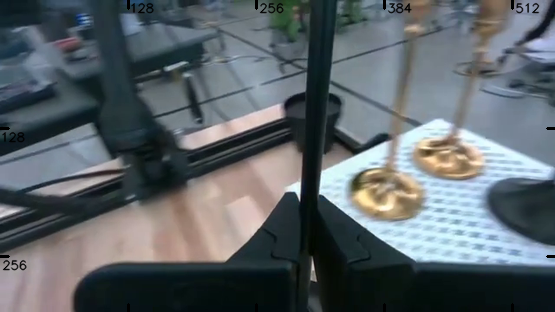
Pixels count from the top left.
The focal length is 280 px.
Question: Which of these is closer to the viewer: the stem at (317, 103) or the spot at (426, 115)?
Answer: stem at (317, 103)

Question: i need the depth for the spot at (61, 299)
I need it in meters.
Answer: 0.39

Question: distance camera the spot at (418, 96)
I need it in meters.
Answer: 2.38

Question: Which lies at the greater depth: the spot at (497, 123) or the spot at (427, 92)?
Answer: spot at (427, 92)

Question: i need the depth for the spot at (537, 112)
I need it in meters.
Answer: 1.93

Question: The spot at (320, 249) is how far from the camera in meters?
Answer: 0.08

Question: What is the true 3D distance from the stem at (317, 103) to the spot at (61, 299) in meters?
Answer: 0.48

